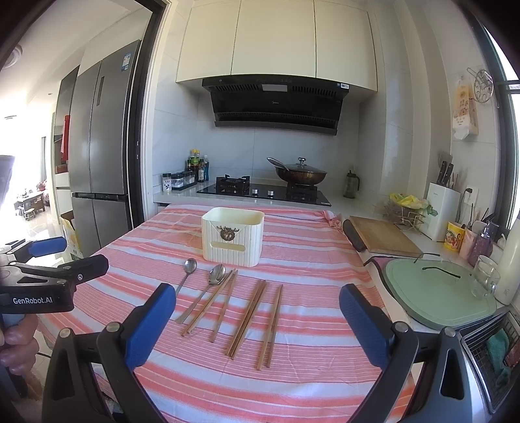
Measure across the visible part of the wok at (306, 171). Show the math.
True size ≈ 29.7 cm
Edges: (275, 168), (326, 173)
Size in pixels = √((326 − 275)² + (173 − 168)²) = 51 px
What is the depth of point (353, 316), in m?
0.09
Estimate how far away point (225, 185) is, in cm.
120.2
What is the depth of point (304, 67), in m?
0.85
